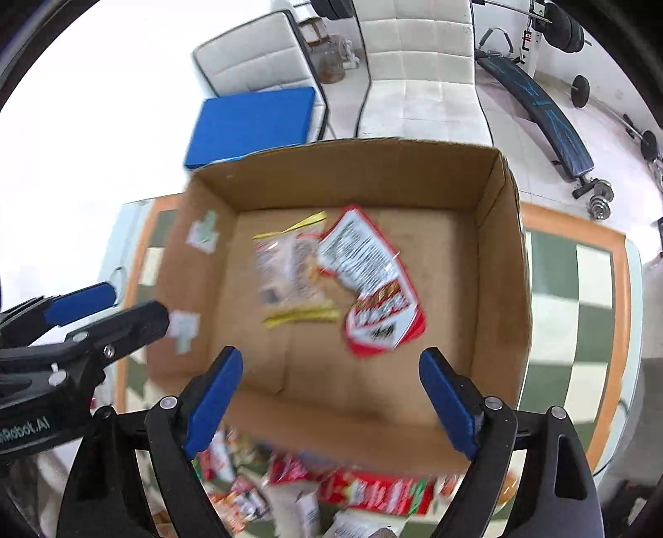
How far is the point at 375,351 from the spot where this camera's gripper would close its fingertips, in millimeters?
141

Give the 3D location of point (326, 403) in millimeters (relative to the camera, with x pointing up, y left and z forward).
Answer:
(-139, 5, 267)

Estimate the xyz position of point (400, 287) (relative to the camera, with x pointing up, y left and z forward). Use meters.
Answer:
(-0.007, -0.070, 0.252)

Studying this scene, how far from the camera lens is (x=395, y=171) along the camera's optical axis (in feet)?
0.755

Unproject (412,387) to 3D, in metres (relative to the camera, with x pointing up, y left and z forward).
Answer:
(-0.113, -0.085, 0.243)

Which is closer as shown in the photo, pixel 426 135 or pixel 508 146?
pixel 426 135

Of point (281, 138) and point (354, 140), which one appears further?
point (281, 138)

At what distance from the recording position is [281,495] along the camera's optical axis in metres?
0.236

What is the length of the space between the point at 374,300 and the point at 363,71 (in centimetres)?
188.6

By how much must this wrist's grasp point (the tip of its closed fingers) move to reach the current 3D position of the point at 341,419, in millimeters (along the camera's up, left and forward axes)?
(-109, -10, 111)

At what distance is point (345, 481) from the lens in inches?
9.24

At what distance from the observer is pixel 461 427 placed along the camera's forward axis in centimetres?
6.7

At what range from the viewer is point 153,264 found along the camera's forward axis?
0.424 m

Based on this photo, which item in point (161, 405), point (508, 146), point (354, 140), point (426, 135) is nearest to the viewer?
point (161, 405)

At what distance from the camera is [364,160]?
22.4cm

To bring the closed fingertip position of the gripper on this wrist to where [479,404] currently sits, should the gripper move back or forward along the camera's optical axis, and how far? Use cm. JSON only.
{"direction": "back", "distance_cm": 6.0}

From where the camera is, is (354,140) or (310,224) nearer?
(354,140)

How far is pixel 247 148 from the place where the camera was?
74.2cm

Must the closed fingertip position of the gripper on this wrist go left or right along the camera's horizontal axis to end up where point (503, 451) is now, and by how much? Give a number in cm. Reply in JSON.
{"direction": "right", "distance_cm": 4.7}

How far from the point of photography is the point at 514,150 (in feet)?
3.139

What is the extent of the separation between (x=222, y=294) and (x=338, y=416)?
22.7 cm

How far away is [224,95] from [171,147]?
0.347m

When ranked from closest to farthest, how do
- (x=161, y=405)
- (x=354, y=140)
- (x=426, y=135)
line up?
(x=161, y=405), (x=354, y=140), (x=426, y=135)

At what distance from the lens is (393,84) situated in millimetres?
747

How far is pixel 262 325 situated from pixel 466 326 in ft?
0.786

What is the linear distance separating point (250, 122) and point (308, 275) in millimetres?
744

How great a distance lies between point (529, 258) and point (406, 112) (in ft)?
2.316
